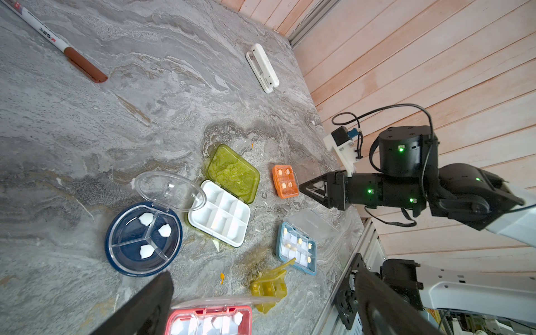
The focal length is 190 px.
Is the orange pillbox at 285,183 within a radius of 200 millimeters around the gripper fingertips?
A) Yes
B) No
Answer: B
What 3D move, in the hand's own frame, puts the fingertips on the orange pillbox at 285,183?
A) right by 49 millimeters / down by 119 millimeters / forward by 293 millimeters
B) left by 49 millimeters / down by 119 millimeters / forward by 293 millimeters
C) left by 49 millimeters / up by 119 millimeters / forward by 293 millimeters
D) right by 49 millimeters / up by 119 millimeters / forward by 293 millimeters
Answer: A
